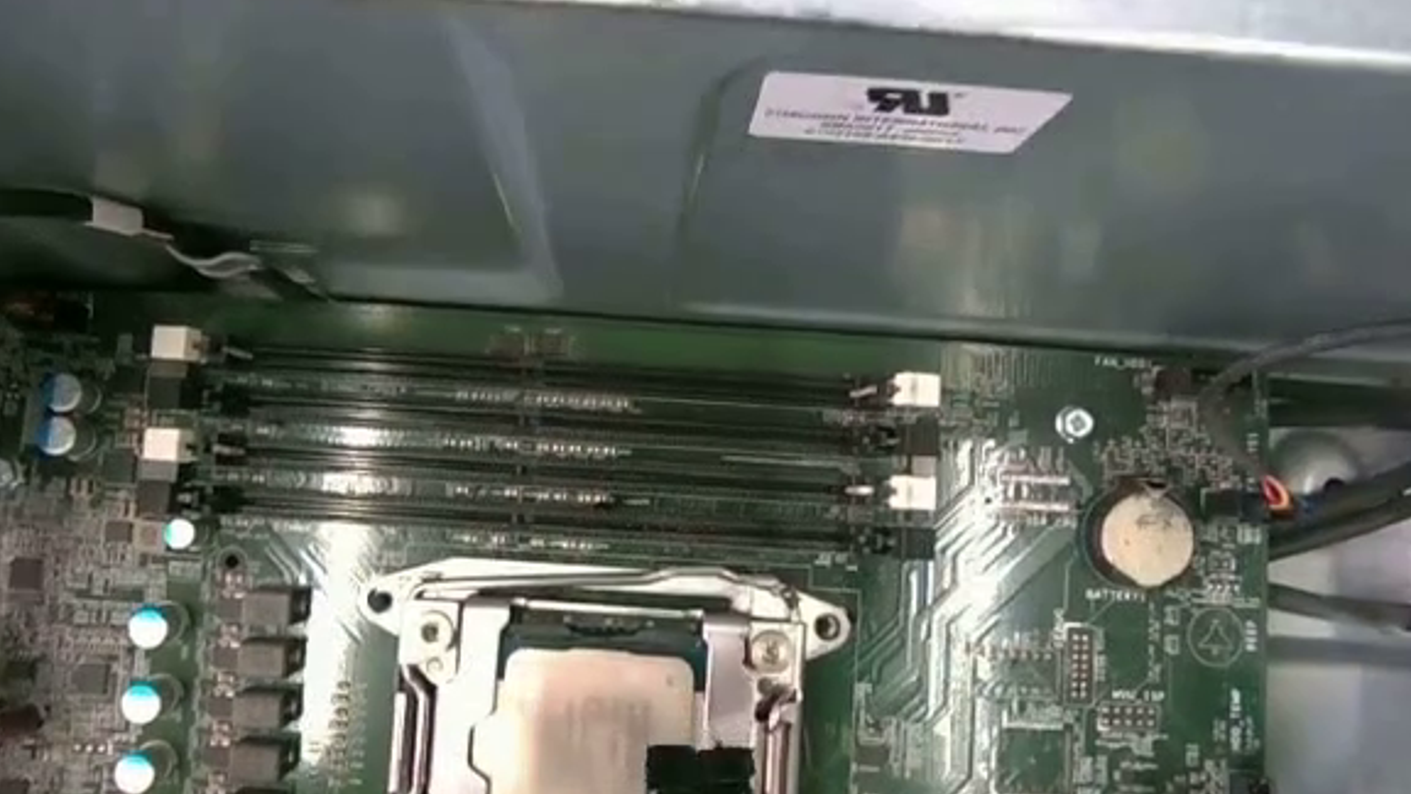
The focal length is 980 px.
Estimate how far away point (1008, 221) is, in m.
0.134
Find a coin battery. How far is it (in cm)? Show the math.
Location: (1137, 535)
Endpoints: (1097, 495), (1180, 578)
Apparent size = sqrt((1180 - 1097)^2 + (578 - 495)^2) = 117 px
Real size: about 2.4 cm
Distance from the camera = focal length * real size / apparent size = 980 * 2.4 / 117 = 20.1 cm
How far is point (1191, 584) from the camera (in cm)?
20.8
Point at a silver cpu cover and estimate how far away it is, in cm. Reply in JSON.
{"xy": [770, 665], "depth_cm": 19.8}
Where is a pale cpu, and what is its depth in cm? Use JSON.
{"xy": [576, 738], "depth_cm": 19.4}
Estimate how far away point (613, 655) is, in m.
0.196
